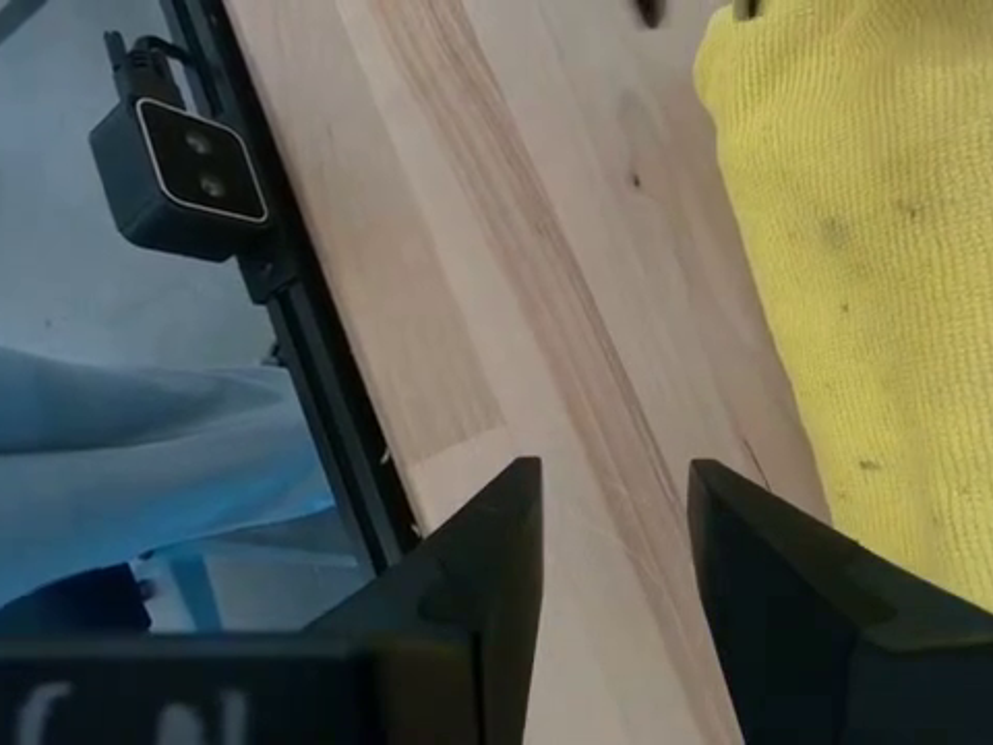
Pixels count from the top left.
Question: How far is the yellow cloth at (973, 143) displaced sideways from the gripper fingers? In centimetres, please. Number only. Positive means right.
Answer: 7.1

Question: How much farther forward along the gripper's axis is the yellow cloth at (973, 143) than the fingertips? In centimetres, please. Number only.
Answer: 4.9

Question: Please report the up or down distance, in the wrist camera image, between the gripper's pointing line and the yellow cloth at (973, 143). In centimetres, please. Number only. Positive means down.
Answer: -5.2

